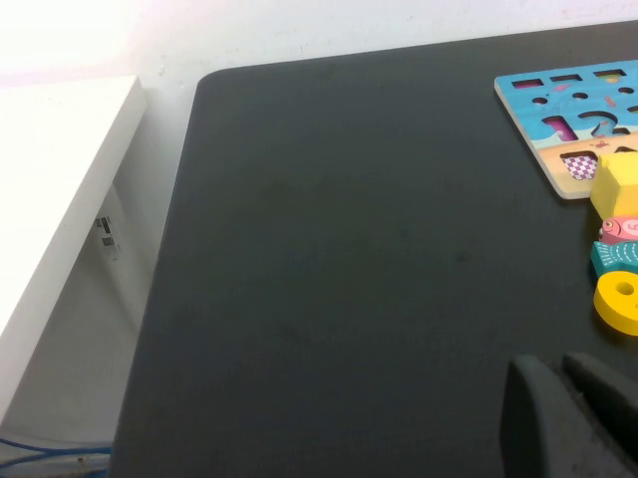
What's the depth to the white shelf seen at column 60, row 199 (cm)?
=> It's 42.9 centimetres away.
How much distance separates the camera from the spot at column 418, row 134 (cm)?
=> 48.3 centimetres or so.
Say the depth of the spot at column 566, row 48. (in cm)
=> I'd estimate 58.2 centimetres.
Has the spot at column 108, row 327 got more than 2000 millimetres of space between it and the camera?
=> No
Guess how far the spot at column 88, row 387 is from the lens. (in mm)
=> 716 millimetres.
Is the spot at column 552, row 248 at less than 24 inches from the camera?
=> Yes
